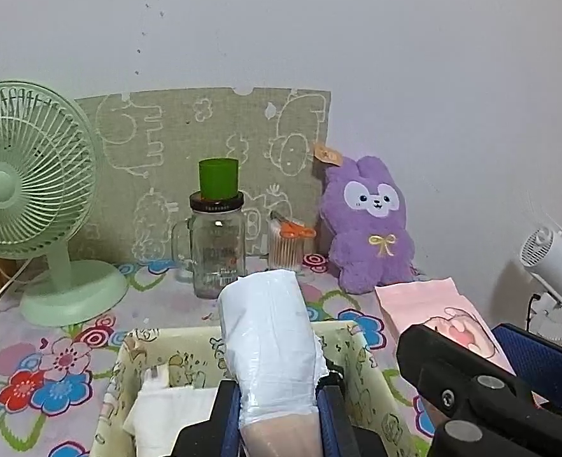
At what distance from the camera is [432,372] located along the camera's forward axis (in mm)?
96

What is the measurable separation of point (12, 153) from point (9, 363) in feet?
0.825

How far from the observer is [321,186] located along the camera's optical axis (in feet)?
2.167

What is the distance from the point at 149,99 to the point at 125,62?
0.074m

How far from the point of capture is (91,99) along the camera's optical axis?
1.773 ft

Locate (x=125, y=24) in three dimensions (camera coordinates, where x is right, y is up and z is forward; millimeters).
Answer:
(-231, 323, 511)

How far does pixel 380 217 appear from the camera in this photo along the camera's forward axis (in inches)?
22.35

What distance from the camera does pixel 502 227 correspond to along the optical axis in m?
0.759

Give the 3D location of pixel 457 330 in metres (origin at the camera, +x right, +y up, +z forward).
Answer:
(0.066, -0.036, 0.131)

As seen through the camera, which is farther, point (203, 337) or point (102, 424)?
point (203, 337)

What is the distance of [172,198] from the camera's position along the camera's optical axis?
623 millimetres

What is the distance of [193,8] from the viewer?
0.522m

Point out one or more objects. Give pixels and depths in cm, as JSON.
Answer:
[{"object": "green patterned board", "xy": [202, 146], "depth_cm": 60.4}, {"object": "green desk fan", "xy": [16, 184], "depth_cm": 34.6}, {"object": "cream patterned fabric basket", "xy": [373, 376], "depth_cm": 26.3}, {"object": "white plastic-wrapped tissue pack", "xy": [268, 350], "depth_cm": 11.8}]

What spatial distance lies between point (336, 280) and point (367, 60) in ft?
1.198

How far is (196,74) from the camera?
22.12 inches

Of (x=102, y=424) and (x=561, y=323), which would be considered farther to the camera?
(x=561, y=323)

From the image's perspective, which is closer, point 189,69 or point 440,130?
point 189,69

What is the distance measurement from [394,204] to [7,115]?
53.2 centimetres
